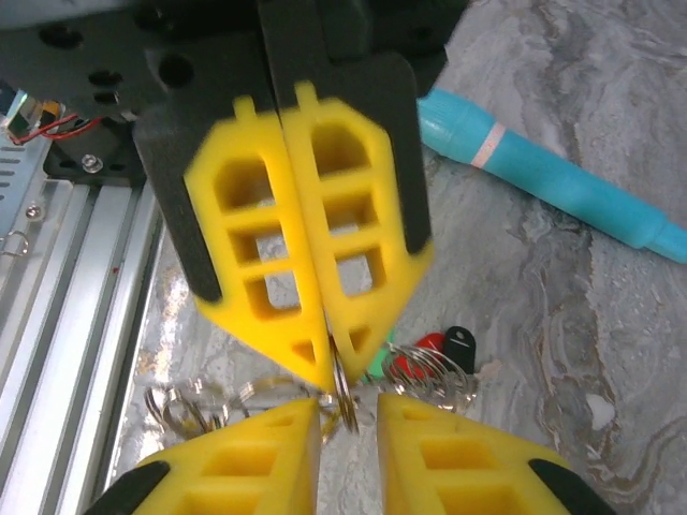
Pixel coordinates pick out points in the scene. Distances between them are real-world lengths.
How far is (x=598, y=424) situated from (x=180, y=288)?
280 mm

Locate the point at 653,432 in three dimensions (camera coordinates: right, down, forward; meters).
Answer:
(0.194, 0.110, 0.261)

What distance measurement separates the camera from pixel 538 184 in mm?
313

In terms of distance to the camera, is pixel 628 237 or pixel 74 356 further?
pixel 628 237

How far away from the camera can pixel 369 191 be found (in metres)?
0.083

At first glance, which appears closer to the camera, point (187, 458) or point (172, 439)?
point (187, 458)

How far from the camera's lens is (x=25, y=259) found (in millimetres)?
274

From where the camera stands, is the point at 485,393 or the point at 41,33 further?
the point at 485,393

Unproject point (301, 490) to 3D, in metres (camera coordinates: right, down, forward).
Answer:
(-0.007, 0.035, 0.063)

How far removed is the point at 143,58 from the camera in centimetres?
8.0

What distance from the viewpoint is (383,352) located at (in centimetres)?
25.8

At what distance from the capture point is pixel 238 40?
76 millimetres

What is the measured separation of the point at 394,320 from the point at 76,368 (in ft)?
0.781

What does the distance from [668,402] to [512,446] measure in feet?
0.923

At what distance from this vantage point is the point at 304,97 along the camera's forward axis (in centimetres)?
7.5

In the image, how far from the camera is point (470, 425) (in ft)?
0.245
